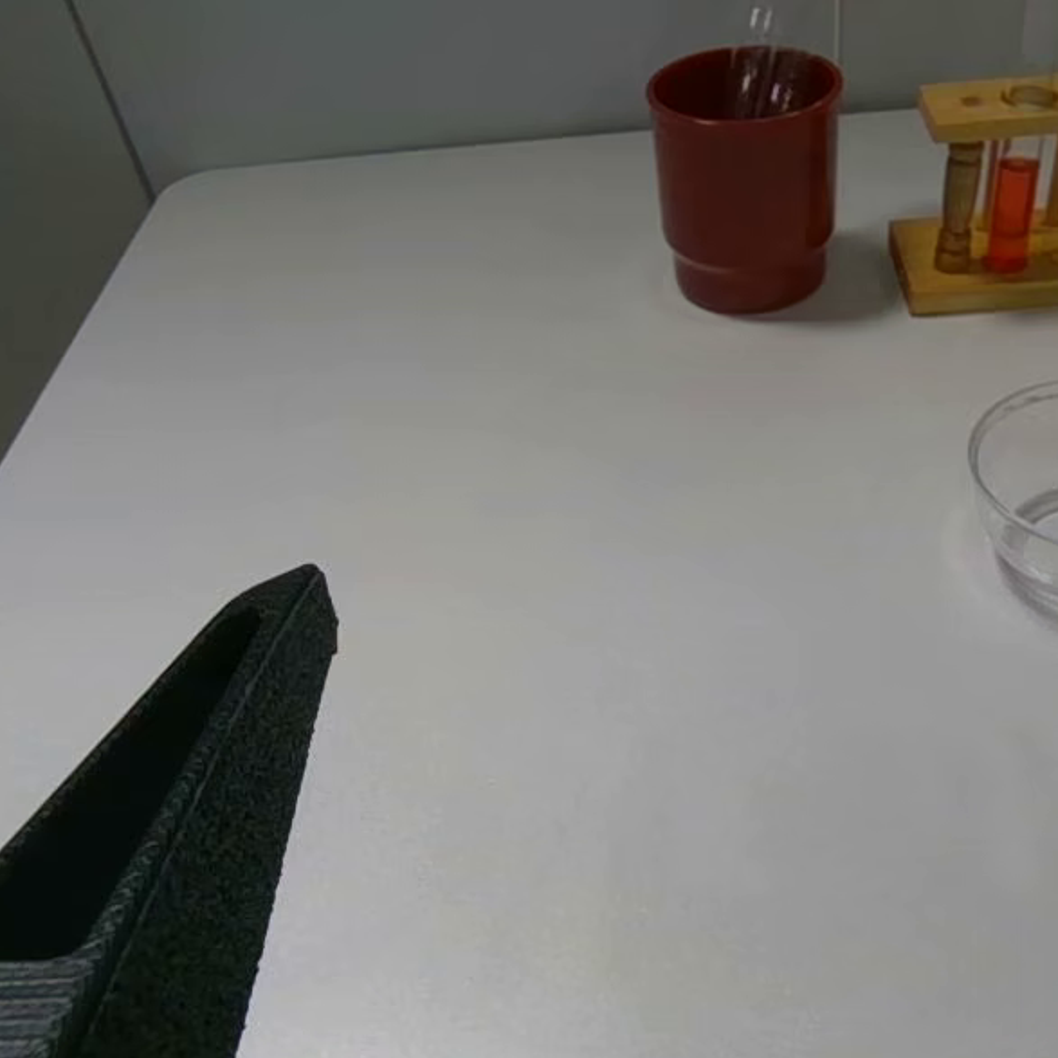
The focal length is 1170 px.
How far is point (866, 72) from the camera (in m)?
0.65
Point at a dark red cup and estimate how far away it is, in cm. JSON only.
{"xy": [743, 164], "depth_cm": 46.4}
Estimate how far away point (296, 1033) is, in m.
0.30
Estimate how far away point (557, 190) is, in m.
0.61
